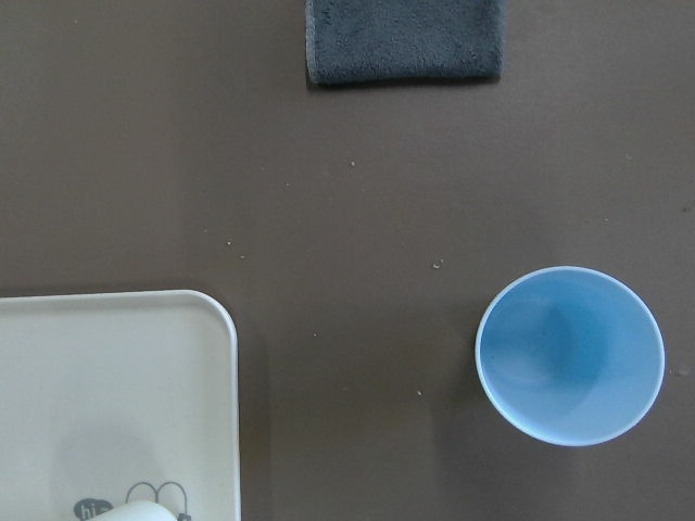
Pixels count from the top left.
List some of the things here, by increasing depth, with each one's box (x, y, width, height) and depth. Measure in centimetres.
- blue plastic cup: [476, 267, 189, 179], 28.6 cm
- dark gray cloth: [306, 0, 197, 84], 31.7 cm
- white tray: [0, 291, 240, 230], 33.2 cm

